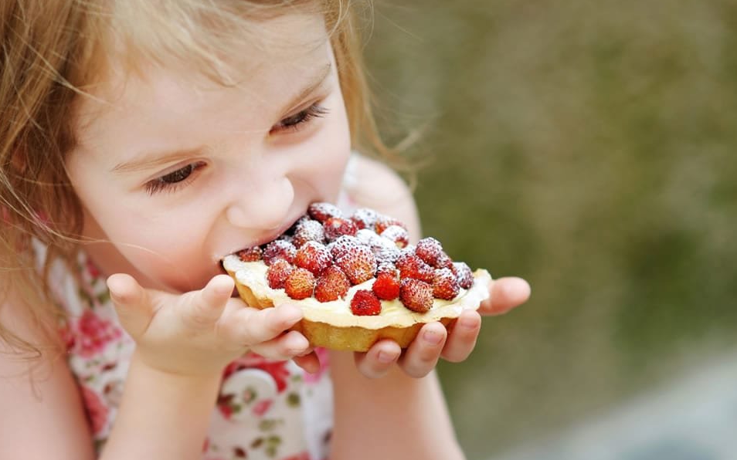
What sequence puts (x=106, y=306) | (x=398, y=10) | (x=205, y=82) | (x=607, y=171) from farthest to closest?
(x=607, y=171), (x=398, y=10), (x=106, y=306), (x=205, y=82)

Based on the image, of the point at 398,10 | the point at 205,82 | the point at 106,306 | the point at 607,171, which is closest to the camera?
the point at 205,82

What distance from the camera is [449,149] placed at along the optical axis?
99.3 inches

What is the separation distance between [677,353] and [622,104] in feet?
2.43

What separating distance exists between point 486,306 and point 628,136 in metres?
1.59

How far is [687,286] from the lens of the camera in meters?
3.00

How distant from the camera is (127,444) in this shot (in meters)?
1.27

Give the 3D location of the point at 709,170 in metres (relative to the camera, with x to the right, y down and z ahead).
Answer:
(0.85, -0.15, 2.88)

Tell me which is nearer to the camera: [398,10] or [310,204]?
[310,204]

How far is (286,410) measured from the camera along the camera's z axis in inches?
57.9

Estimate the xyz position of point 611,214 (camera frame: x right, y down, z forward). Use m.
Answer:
(0.58, -0.04, 2.80)

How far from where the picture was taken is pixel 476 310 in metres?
1.17

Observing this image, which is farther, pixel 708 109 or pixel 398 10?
pixel 708 109

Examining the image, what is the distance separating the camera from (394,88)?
238cm

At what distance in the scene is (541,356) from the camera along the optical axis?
284 centimetres

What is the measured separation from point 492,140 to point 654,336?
0.80 metres

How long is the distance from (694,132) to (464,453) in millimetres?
959

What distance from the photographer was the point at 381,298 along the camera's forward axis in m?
1.17

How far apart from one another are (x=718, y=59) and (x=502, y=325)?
0.82m

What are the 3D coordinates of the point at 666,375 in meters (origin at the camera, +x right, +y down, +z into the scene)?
(0.78, 0.38, 3.05)

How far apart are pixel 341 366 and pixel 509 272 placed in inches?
55.8

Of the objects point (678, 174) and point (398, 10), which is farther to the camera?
point (678, 174)

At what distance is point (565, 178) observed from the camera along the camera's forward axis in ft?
8.86
